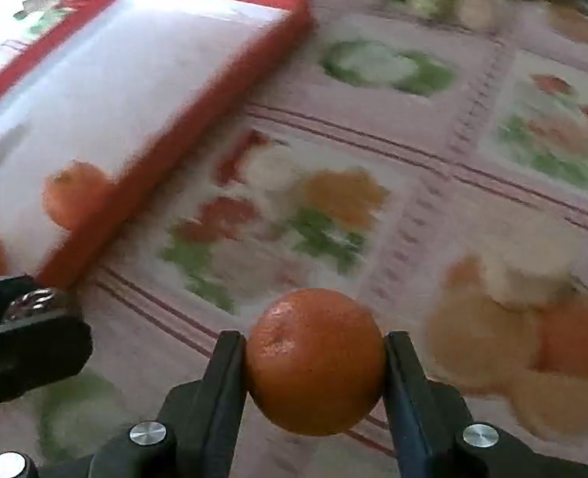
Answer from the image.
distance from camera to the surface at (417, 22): 0.282m.
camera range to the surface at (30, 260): 0.219m.
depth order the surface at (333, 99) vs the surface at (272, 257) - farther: The surface at (333, 99).
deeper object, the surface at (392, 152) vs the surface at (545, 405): The surface at (392, 152).
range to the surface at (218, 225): 0.214m.
